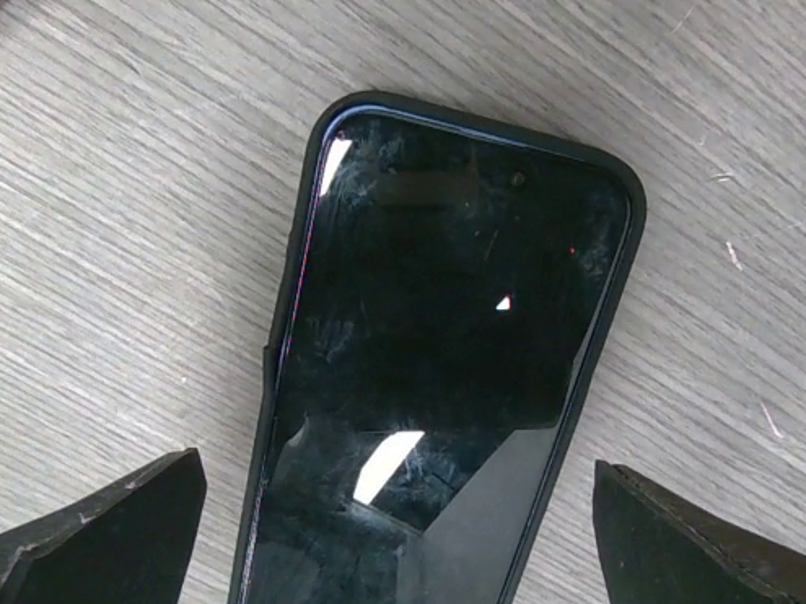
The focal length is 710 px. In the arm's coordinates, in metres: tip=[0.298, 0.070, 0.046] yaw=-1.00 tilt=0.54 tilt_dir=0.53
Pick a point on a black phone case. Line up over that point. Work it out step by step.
Black phone case: at (445, 118)
Where the gripper would land: (392, 427)
Gap right in the image ≈ 0.011 m
Gap up in the image ≈ 0.071 m
Image right, in the arm's axes = (cos(yaw), sin(yaw)) = (cos(-1.00), sin(-1.00)) = (0.540, -0.841)
Image up, in the arm's axes = (-sin(yaw), cos(yaw)) = (0.841, 0.540)
Move = gap right * image right + gap up * image up = 0.011 * (0.540, -0.841) + 0.071 * (0.841, 0.540) = (0.066, 0.029) m
New position = tip + move = (0.298, 0.070) + (0.066, 0.029) = (0.364, 0.099) m
Length of the move = sqrt(0.066^2 + 0.029^2) = 0.072 m
Already lined up (within 0.02 m)? 0.072 >= 0.02, so no
